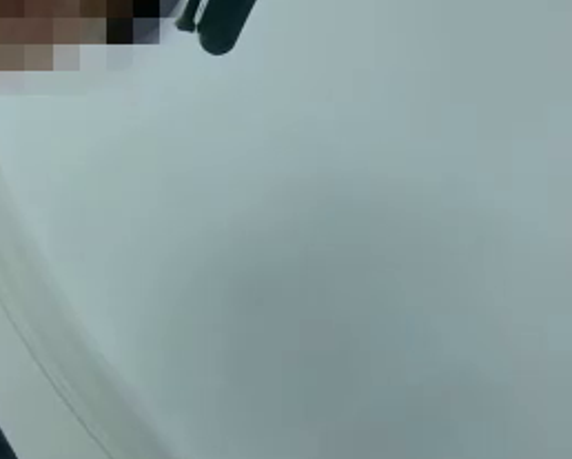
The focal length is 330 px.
What is the distance between the camera and the spot at pixel (107, 165) (millimetres)? Roughly is fine. Number only.
503
Is it more than 900mm from the camera to the spot at pixel (369, 315)?
No
Find the depth of the spot at pixel (320, 98). Measure in millimetres. Roughly is fine. Number only.
532
